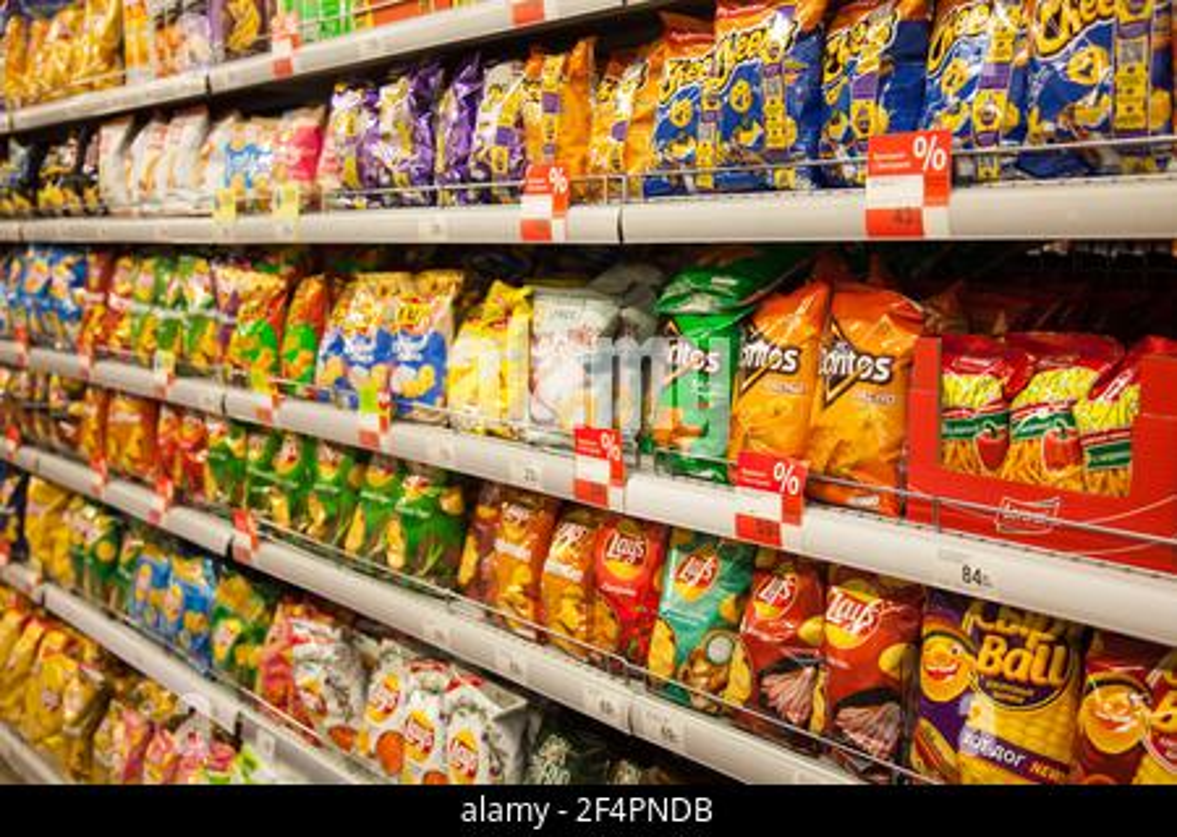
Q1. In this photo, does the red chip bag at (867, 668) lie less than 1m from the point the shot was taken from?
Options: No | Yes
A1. No

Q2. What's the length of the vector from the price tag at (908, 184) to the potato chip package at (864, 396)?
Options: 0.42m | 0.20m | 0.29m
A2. 0.29m

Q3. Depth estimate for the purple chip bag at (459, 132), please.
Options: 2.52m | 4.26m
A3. 2.52m

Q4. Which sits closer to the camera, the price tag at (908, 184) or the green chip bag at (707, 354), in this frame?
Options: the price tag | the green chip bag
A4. the price tag

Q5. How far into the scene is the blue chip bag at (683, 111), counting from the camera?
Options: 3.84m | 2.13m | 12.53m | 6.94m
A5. 2.13m

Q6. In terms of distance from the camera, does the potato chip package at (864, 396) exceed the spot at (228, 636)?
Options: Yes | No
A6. No

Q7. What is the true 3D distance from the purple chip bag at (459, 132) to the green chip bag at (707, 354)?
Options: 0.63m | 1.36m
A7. 0.63m

